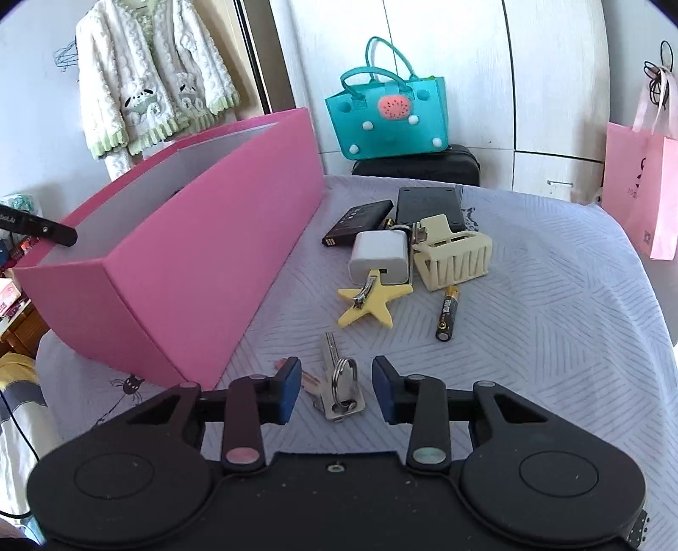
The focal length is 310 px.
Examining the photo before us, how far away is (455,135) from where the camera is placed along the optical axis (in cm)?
85.1

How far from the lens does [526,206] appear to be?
0.282 m

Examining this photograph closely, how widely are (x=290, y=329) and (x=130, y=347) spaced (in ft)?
0.360

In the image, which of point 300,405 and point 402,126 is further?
point 402,126

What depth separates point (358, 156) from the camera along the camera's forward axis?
825 millimetres

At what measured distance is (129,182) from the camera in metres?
0.310

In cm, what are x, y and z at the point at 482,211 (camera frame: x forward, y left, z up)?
(29.1, -15.2, 8.5)

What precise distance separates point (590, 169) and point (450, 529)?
3.875ft

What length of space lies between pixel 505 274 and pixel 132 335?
0.256 m

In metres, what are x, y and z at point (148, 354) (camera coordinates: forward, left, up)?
(0.160, 0.109, -0.035)

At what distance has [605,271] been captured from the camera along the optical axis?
0.645 feet

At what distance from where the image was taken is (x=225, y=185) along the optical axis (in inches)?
7.58

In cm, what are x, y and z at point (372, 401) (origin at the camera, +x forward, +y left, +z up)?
(16.5, -2.1, -5.8)

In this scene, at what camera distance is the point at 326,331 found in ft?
0.690

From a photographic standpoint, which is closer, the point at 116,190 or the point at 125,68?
the point at 116,190

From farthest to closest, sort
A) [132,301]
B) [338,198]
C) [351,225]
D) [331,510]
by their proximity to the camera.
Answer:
1. [338,198]
2. [351,225]
3. [132,301]
4. [331,510]

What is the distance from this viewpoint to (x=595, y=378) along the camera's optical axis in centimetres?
13.7

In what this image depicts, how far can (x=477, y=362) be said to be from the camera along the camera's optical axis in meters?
0.169

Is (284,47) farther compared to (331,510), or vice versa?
(284,47)

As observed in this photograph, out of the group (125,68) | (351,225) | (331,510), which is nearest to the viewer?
(331,510)

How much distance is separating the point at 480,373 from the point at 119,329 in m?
0.207

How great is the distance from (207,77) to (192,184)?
1063mm

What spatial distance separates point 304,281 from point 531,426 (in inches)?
8.42
